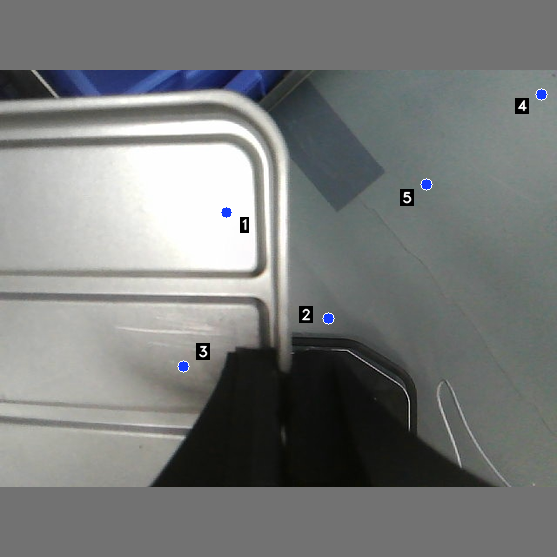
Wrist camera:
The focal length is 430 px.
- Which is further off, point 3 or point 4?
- Probably point 4.
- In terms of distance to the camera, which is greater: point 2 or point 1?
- Point 2 is deeper.
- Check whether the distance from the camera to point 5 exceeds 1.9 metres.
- No.
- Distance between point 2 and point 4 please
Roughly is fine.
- Around 0.70 metres.
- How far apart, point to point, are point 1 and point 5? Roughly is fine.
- Looks like 0.91 metres.
